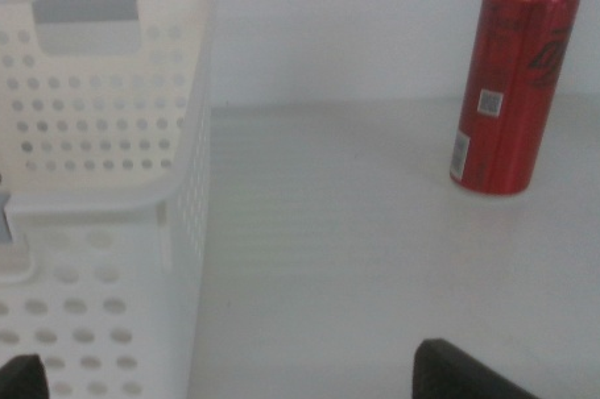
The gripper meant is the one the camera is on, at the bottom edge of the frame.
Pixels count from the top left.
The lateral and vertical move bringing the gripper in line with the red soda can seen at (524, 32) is 7 inches to the right and 2 inches up.
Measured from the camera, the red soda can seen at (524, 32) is 14 inches away.
